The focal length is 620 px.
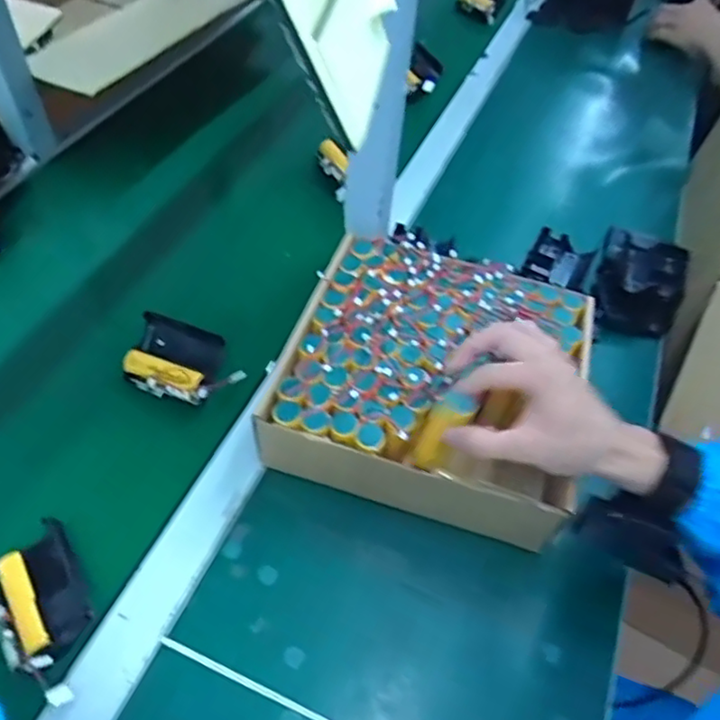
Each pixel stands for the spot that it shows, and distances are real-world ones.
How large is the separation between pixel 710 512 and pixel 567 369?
0.407 ft

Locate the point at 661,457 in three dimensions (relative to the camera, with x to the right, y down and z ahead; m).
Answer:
(0.196, 0.064, 0.401)

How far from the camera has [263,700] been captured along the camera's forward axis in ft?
1.352

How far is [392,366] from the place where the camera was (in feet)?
1.614

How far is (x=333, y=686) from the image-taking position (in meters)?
0.420

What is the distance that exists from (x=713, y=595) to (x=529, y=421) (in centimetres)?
17.9

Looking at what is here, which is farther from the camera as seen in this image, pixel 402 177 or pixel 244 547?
pixel 402 177

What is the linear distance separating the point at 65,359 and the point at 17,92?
38.2 centimetres

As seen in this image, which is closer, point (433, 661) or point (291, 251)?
point (433, 661)

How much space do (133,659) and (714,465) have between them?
410 mm

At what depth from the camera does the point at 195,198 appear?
31.67 inches

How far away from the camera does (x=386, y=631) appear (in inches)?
17.48

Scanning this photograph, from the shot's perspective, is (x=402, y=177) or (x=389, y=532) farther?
(x=402, y=177)

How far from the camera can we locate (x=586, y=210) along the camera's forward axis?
948mm

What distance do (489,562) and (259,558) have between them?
0.585 ft

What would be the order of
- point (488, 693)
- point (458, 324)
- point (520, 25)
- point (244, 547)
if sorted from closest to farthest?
point (488, 693) → point (244, 547) → point (458, 324) → point (520, 25)

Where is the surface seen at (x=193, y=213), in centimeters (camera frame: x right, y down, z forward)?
(-22.1, -19.5, 82.2)

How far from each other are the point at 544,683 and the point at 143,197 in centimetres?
71.1

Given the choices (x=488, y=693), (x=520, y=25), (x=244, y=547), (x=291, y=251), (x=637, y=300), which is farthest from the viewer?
(x=520, y=25)

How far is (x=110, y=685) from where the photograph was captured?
40.8cm

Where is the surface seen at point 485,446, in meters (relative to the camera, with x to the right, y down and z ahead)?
(0.084, 0.057, 0.412)

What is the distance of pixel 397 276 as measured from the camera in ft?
1.841

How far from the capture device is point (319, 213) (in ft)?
2.514
